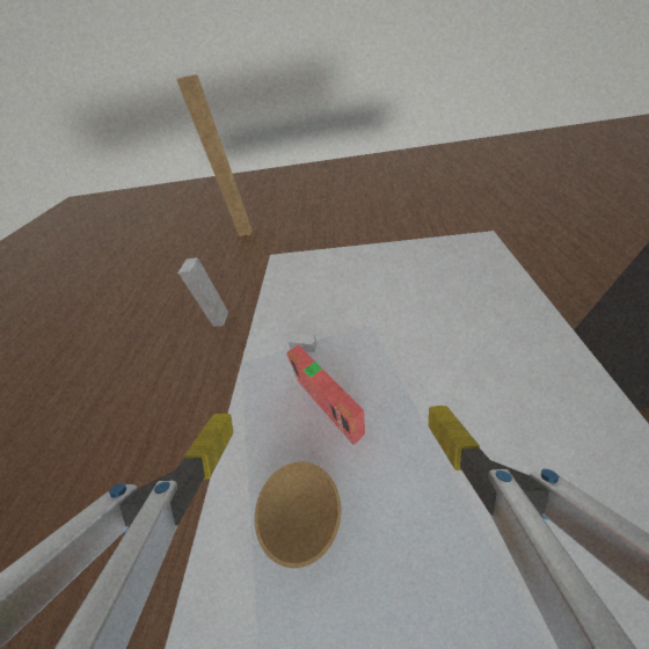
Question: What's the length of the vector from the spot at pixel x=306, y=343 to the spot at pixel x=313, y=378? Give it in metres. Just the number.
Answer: 0.156

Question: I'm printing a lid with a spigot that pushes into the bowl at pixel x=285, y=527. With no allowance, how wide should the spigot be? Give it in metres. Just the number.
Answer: 0.115

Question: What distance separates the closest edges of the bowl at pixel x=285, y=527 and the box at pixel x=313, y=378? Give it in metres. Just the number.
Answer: 0.067

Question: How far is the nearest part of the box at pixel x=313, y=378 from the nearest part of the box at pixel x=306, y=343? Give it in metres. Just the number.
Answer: 0.055

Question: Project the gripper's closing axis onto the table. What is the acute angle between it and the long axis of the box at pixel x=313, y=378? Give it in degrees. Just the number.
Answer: 53

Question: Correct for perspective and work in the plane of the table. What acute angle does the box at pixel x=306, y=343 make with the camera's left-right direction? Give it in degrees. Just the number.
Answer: 13

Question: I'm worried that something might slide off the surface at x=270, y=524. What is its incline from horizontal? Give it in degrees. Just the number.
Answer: 53

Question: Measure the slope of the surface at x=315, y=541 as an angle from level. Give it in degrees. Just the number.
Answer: 50

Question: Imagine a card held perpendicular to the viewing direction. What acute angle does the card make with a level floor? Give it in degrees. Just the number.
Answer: 43

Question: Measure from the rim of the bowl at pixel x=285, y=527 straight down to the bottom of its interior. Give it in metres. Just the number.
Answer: 0.044

